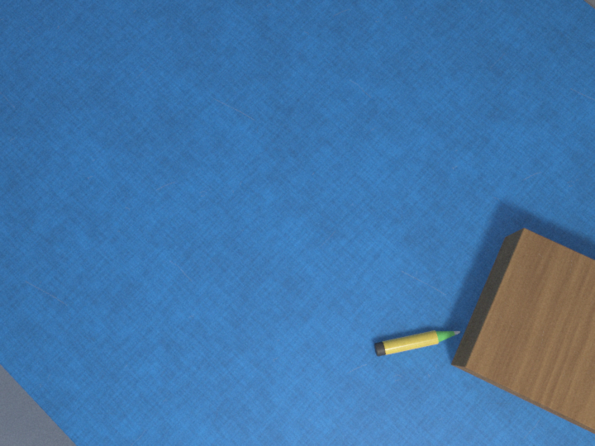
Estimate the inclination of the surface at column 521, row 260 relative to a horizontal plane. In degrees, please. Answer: 0°
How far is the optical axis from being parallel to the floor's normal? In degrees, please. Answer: 11°
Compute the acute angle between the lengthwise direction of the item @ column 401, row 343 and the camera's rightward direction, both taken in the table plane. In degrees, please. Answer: 12°
